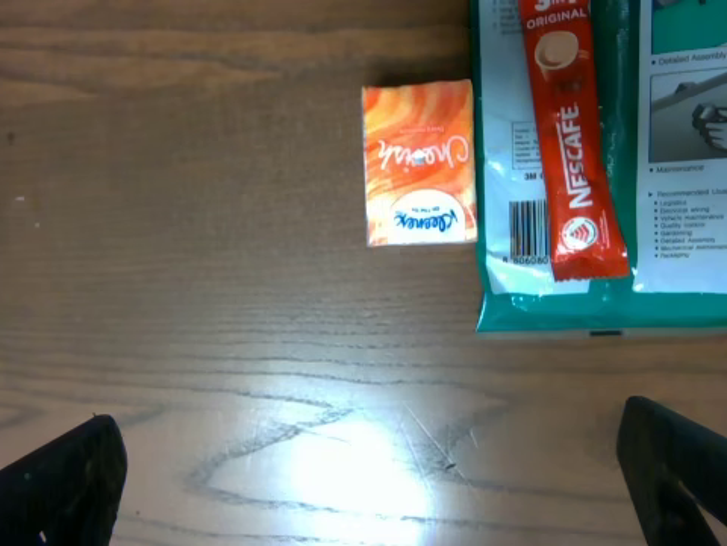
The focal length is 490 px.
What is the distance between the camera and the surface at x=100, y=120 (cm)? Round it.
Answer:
Roughly 27cm.
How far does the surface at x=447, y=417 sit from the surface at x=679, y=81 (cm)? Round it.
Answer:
Best guess: 19cm.
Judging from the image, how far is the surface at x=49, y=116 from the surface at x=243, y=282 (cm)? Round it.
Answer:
That's roughly 15cm.
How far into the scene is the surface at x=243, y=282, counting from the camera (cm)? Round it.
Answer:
Approximately 27cm.
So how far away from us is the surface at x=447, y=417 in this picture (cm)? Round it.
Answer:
27cm, roughly.
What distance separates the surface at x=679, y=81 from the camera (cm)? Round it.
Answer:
Its depth is about 22cm.
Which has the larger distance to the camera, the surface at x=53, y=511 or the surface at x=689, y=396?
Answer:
The surface at x=689, y=396 is more distant.
